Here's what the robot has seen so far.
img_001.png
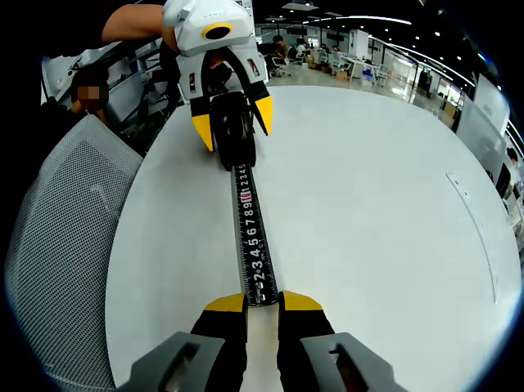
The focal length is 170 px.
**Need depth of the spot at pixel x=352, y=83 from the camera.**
2.703 m.

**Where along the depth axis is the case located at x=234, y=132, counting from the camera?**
0.184 m.

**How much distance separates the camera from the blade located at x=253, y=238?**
0.142 m.

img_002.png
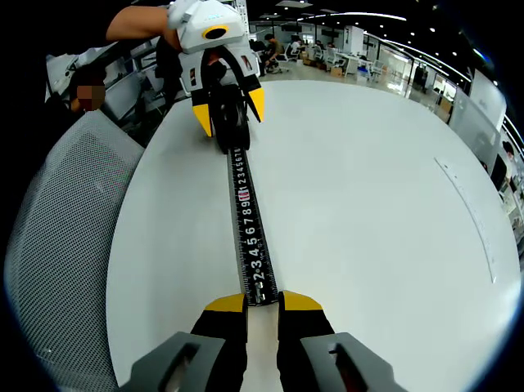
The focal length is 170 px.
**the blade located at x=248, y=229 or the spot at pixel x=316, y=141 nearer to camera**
The blade located at x=248, y=229.

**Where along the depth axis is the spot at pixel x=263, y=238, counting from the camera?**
0.142 m.

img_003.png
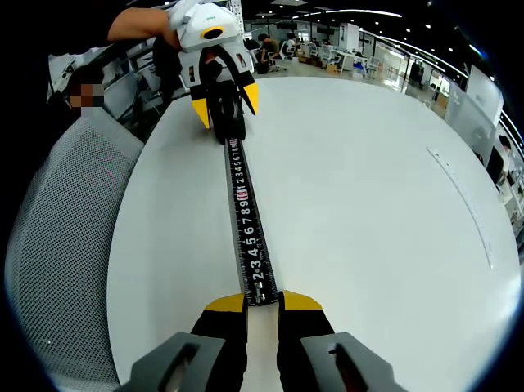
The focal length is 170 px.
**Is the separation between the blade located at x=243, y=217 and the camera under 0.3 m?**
Yes.

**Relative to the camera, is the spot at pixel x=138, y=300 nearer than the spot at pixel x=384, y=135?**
Yes.

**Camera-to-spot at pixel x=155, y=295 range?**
0.126 m.

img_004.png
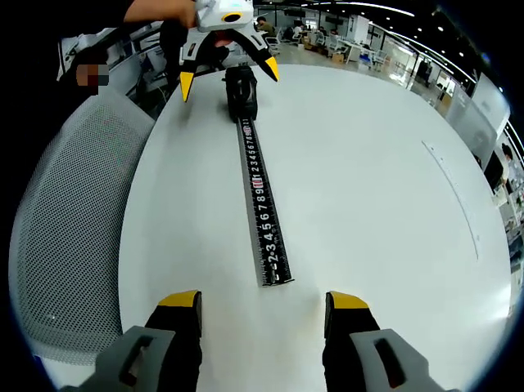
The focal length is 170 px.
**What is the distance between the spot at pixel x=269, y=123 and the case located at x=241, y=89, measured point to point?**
0.070 m.

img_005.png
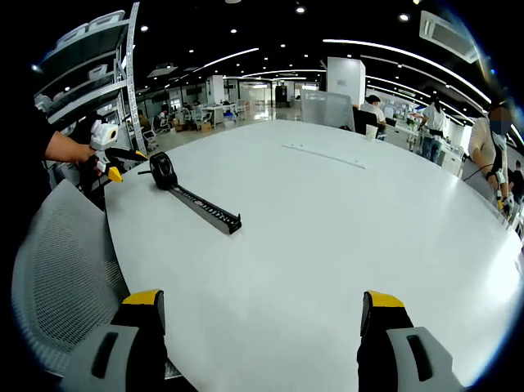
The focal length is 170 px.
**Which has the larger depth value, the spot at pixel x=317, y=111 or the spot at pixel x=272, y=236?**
The spot at pixel x=317, y=111.

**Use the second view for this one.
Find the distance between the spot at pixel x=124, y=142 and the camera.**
0.244 m.

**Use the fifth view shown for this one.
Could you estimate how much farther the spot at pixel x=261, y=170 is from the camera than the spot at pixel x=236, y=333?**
0.261 m.

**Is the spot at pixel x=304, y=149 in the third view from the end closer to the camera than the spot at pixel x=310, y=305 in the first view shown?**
No.

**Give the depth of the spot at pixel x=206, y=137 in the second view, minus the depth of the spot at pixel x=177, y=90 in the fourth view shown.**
-0.111 m.

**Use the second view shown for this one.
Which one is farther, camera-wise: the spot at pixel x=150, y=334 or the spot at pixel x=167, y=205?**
The spot at pixel x=167, y=205.

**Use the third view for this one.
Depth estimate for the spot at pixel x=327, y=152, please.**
0.207 m.

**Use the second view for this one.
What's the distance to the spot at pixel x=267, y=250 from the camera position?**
0.136 m.

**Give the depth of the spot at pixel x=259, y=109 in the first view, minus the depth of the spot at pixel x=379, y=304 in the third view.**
0.080 m.

